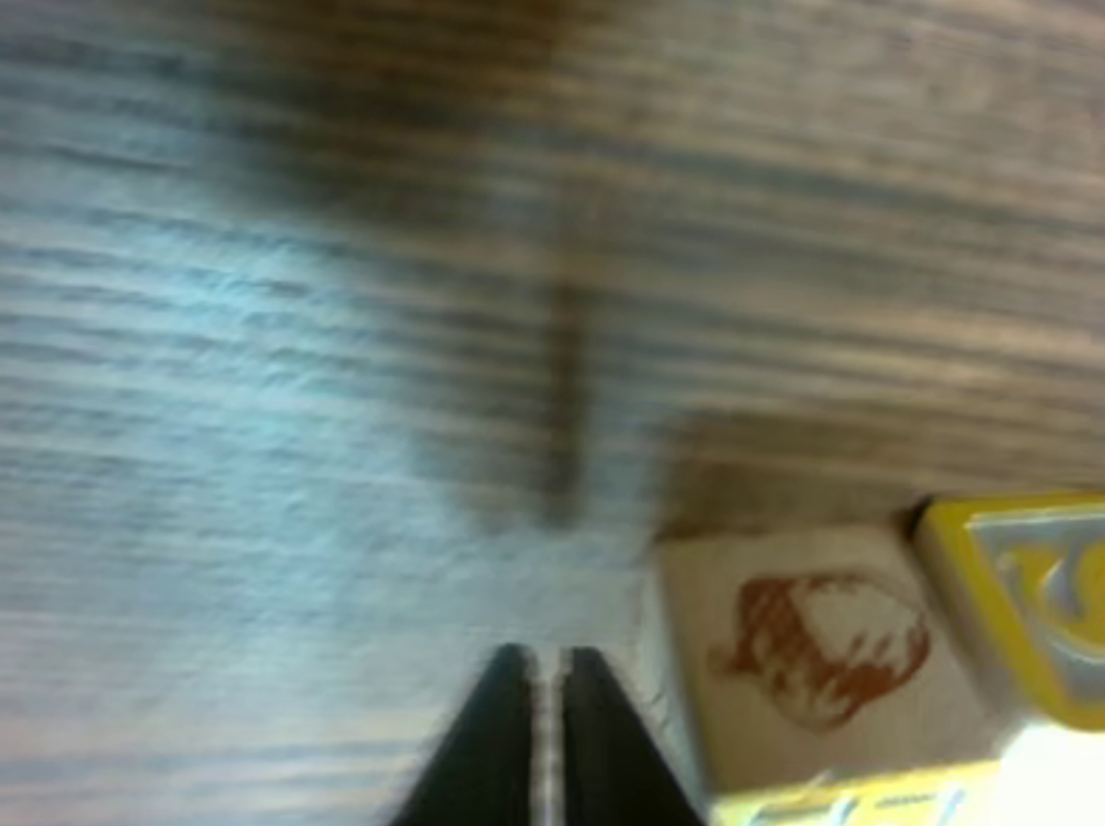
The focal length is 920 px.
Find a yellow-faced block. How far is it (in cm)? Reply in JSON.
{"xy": [842, 720], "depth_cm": 9.0}
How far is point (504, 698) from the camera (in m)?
0.078
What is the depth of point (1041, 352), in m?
0.092
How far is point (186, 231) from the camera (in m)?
0.074
